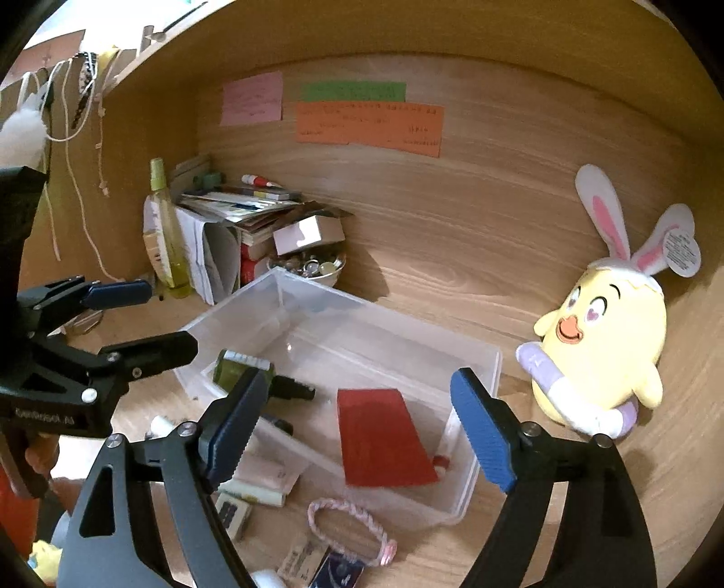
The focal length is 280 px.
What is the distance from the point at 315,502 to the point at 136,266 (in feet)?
1.663

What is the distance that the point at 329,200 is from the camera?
15.21 inches

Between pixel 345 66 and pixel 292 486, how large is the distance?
459 millimetres

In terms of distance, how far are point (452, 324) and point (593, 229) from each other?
9.42 inches

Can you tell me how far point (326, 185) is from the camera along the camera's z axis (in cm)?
37.6

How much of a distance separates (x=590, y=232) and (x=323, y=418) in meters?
0.362

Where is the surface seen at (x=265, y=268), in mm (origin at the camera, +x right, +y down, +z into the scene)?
(-131, -46, 386)

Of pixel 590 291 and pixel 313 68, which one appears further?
pixel 313 68

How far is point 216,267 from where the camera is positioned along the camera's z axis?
1.108ft

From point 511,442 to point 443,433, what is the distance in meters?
0.185

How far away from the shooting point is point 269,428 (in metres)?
0.156

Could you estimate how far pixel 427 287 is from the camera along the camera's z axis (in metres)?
0.383

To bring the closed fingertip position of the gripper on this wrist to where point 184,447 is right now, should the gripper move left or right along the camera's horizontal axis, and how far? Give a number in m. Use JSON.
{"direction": "left", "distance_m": 0.050}

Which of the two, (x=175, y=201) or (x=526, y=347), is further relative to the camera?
(x=175, y=201)

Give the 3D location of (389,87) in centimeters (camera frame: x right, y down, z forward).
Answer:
(3.9, -25.9, 26.7)

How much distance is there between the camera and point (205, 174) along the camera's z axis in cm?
43.7

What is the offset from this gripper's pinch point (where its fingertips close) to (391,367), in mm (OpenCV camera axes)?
(36, 36, 172)

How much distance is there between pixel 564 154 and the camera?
0.701 feet

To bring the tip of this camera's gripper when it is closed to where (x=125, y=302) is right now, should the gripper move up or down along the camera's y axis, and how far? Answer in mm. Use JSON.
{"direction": "up", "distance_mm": 35}

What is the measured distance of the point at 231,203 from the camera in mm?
339

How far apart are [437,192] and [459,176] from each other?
0.036 meters

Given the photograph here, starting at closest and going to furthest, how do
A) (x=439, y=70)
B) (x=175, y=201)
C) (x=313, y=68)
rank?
1. (x=439, y=70)
2. (x=313, y=68)
3. (x=175, y=201)

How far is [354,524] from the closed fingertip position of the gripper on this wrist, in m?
0.137

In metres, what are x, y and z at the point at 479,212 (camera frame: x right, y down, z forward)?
(0.147, -0.106, 0.302)

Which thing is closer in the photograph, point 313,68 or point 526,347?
point 526,347

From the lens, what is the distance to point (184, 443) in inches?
2.43

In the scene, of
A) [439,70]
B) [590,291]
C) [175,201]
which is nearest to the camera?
[590,291]
